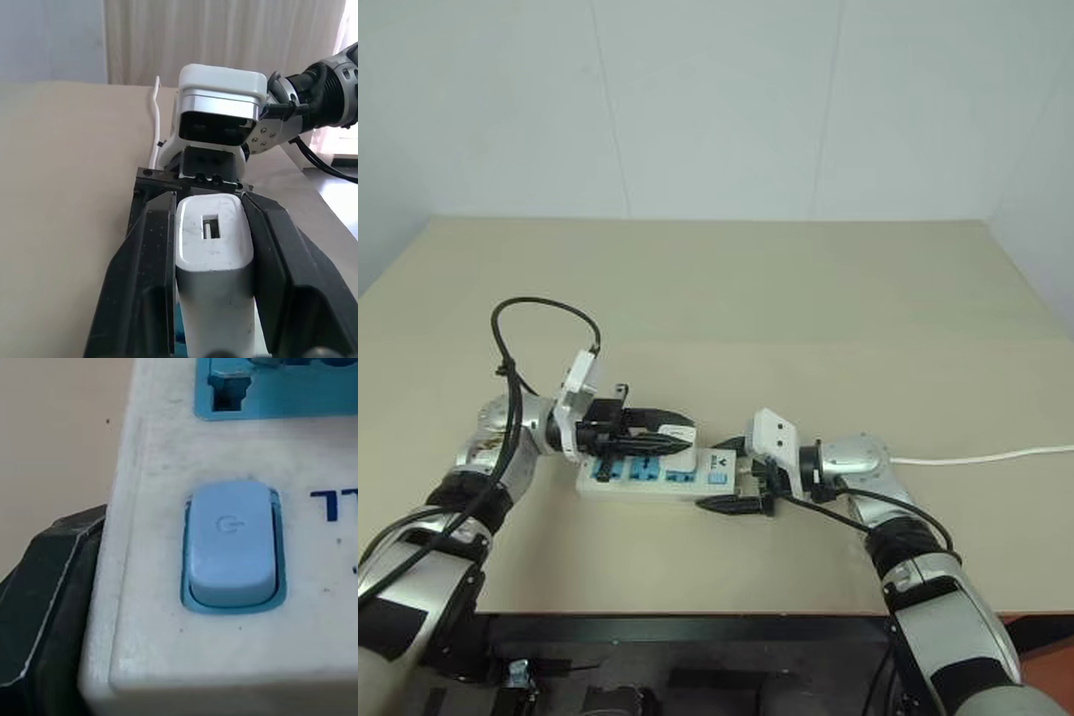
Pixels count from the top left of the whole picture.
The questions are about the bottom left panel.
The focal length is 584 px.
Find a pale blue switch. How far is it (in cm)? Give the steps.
Pixel: (230, 544)
Opposite edges: (187, 544), (274, 544)
Apparent span = 274 - 187 = 87 px
True span ≈ 1.0 cm
Depth = focal length * true span / apparent span = 584 * 1.0 / 87 = 6.7 cm
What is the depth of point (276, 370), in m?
0.093
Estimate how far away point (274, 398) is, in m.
0.089
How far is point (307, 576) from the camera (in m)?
0.069
